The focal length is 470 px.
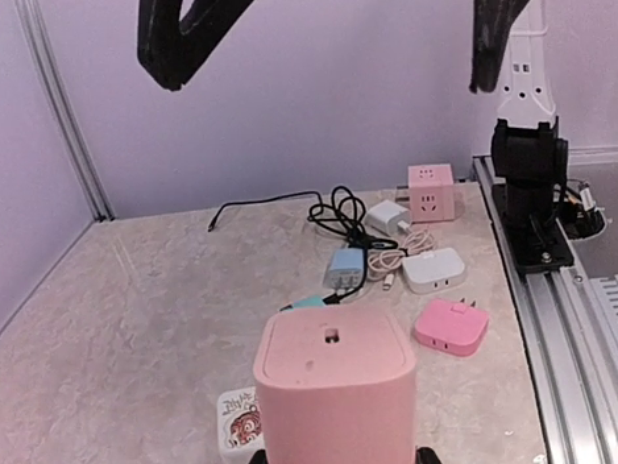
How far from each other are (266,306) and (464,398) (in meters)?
0.254

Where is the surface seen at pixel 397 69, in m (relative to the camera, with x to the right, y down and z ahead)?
(0.134, -0.253, 0.684)

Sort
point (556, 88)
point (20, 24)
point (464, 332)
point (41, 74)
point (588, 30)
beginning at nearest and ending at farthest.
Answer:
point (464, 332)
point (588, 30)
point (556, 88)
point (20, 24)
point (41, 74)

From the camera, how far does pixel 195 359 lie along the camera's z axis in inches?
18.99

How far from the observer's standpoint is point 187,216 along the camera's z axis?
78.4 centimetres

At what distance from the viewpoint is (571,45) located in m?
0.603

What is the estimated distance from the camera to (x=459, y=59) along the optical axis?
0.656m

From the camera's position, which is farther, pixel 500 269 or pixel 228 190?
pixel 228 190

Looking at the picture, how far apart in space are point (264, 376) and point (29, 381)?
22.62 inches

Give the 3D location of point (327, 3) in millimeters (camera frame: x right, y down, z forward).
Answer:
(24, -345, 646)

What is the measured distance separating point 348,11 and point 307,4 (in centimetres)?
6.3

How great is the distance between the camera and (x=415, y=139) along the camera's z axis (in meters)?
0.740

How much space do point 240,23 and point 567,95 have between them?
53.6 centimetres

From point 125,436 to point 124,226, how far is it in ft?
1.581

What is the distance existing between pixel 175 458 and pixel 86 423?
0.413 ft

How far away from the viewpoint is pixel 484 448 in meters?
0.321

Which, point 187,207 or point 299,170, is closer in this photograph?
point 299,170

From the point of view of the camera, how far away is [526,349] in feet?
1.310

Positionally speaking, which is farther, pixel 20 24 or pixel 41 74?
pixel 41 74

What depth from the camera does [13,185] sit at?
27.20 inches

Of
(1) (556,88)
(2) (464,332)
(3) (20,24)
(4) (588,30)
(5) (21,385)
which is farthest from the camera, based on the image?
(3) (20,24)

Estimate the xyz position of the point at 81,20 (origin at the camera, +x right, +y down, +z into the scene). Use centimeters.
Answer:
(-41.7, -38.1, 71.6)

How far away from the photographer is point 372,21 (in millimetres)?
650
